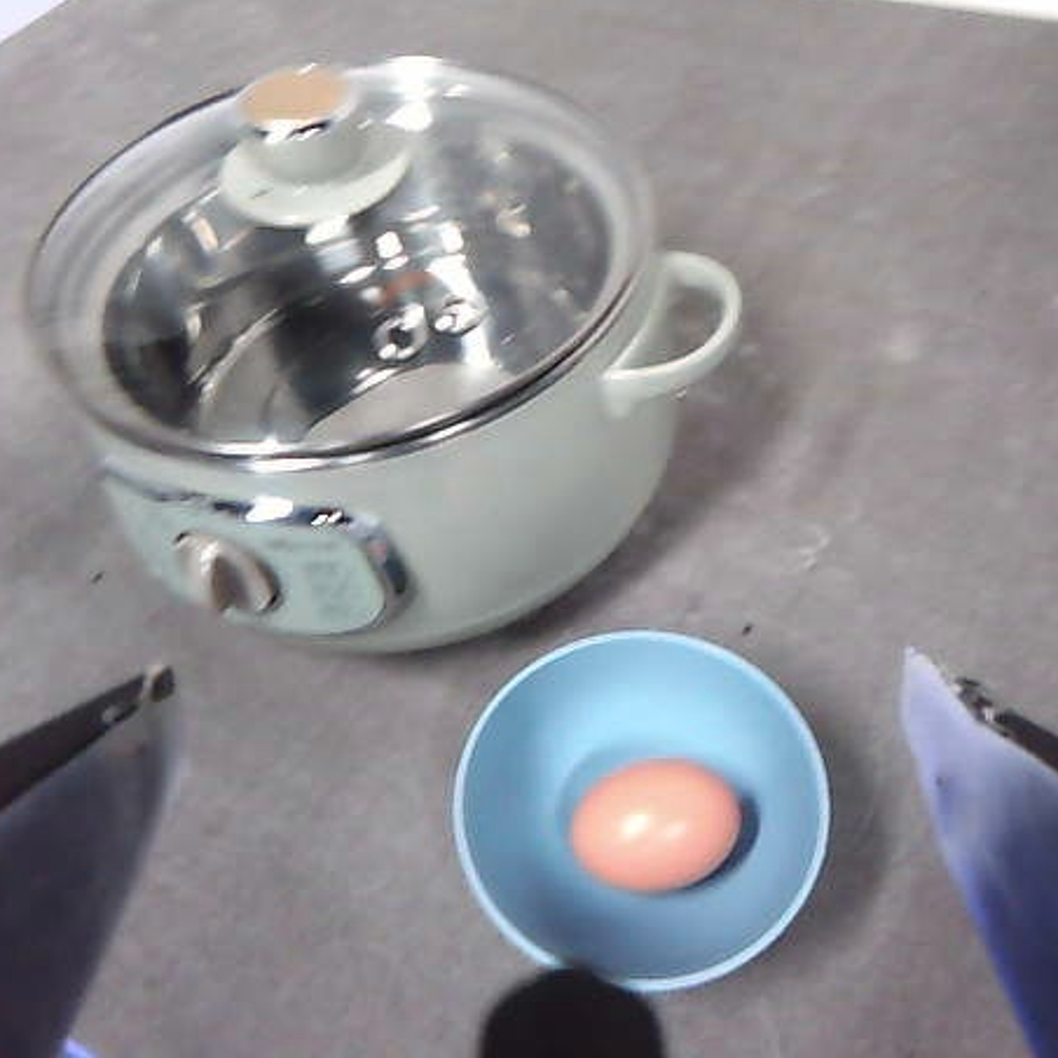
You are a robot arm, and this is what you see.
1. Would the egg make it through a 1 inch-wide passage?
No
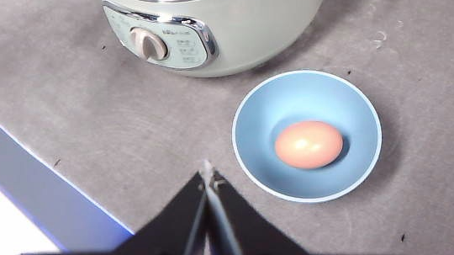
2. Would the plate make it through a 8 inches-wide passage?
Yes
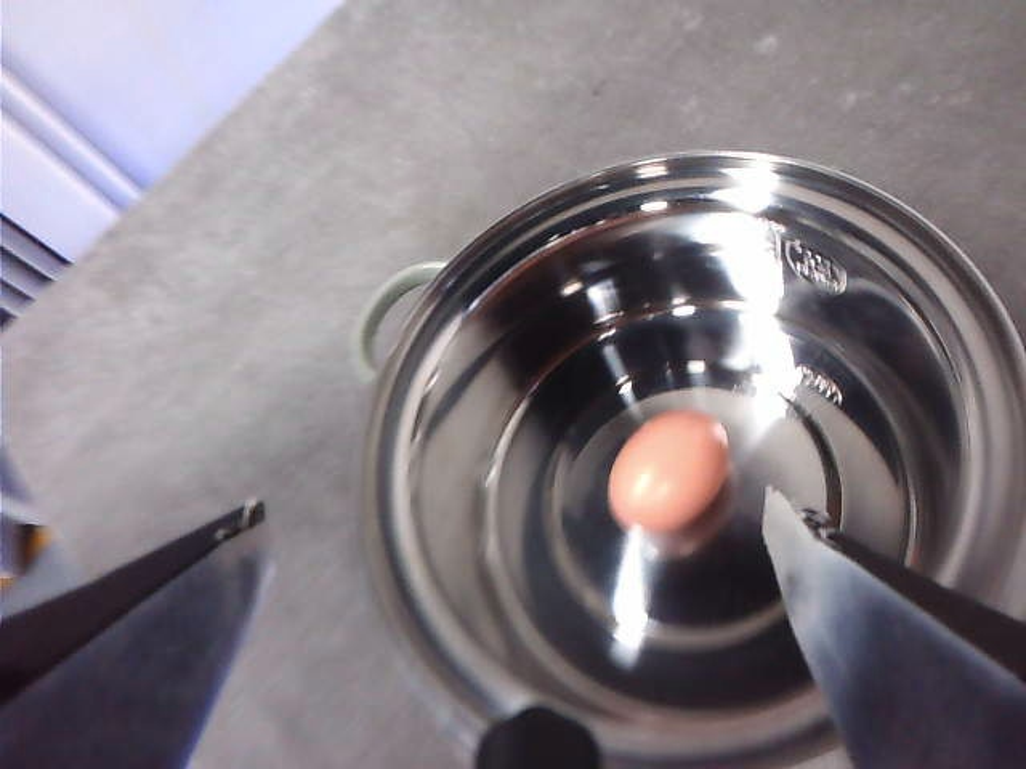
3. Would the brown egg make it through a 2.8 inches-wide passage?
Yes
